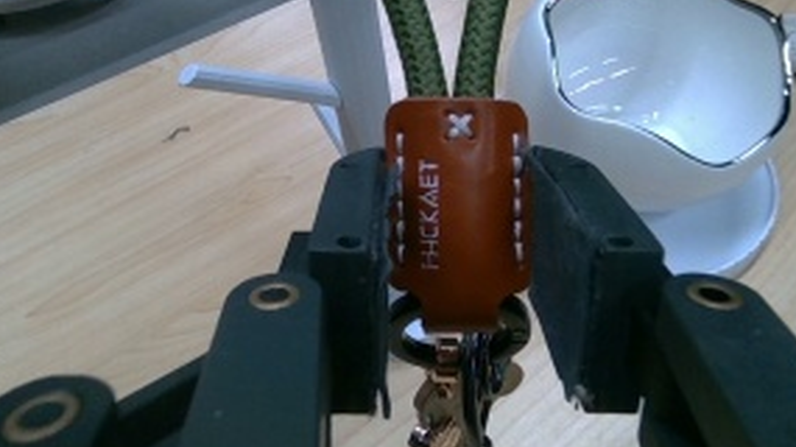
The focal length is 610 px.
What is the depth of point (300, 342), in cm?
6.3
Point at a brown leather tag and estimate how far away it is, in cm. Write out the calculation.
Pixel: (456, 138)
Opposite edges: (458, 99), (458, 331)
Apparent span = 331 - 99 = 232 px
True span ≈ 3.6 cm
Depth = focal length * true span / apparent span = 610 * 3.6 / 232 = 9.5 cm
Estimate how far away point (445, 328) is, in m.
0.095
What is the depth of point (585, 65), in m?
0.333
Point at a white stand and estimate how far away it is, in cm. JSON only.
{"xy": [350, 101], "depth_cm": 20.3}
